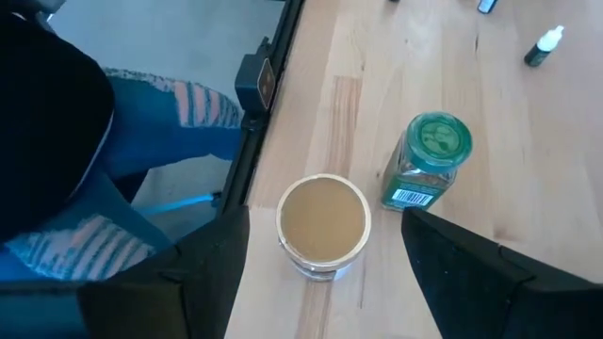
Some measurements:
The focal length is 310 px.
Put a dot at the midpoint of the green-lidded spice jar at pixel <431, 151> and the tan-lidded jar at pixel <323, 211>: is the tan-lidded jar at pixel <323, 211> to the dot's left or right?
Left.

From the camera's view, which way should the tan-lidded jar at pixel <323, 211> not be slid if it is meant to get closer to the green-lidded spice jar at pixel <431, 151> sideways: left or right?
Left.

